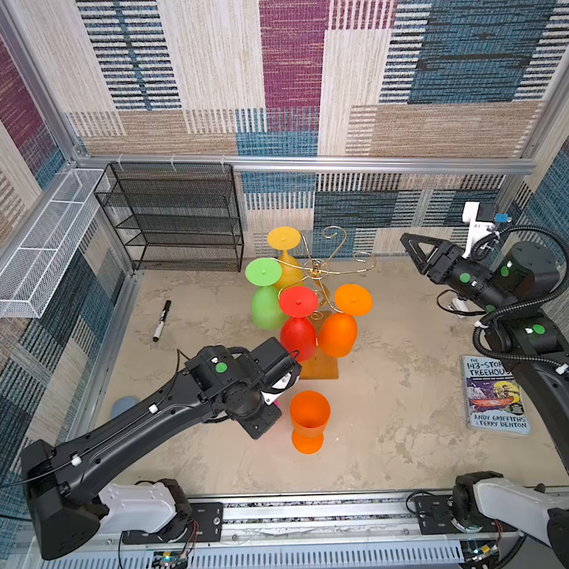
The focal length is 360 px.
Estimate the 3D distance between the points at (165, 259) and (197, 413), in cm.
89.3
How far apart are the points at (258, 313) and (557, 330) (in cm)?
54.7
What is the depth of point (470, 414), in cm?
87.7
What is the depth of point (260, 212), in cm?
113.1
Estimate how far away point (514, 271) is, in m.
0.492
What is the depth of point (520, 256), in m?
0.489
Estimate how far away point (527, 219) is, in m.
0.997
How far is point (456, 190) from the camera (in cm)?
108.0
